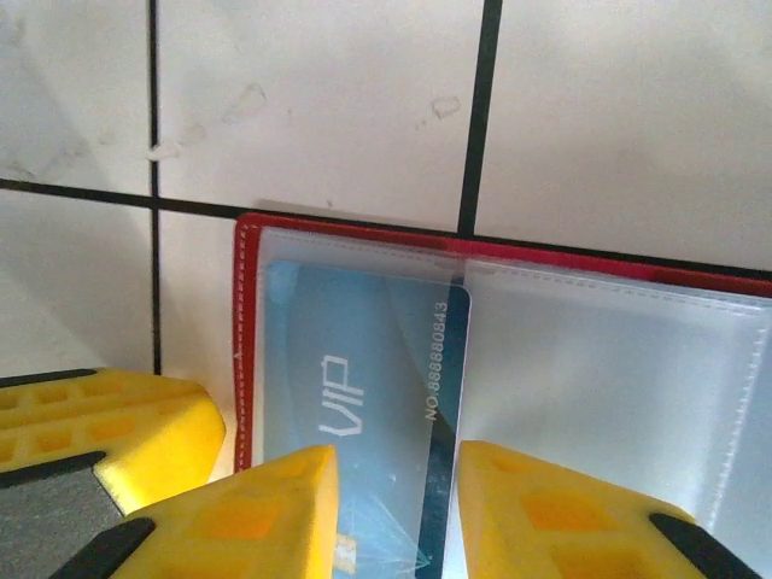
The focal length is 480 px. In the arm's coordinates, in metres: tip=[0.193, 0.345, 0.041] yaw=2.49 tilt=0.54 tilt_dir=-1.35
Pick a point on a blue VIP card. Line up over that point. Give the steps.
Blue VIP card: pixel (366, 349)
Going straight down, the gripper lands at: (430, 432)
Offset right in the image ≈ -0.016 m
Offset up in the image ≈ 0.018 m
Image right, in the arm's axes = (cos(yaw), sin(yaw)) = (cos(2.49), sin(2.49)) = (-0.795, 0.606)
Image up, in the arm's axes = (-sin(yaw), cos(yaw)) = (-0.606, -0.795)
Move = offset right · image right + offset up · image up = -0.016 · (-0.795, 0.606) + 0.018 · (-0.606, -0.795) = (0.002, -0.024) m
New position = tip + move = (0.193, 0.345) + (0.002, -0.024) = (0.195, 0.321) m
Length of the move = √(0.002² + (-0.024)²) = 0.024 m
Lined up already (within 0.02 m)? 0.024 ≥ 0.02, so no
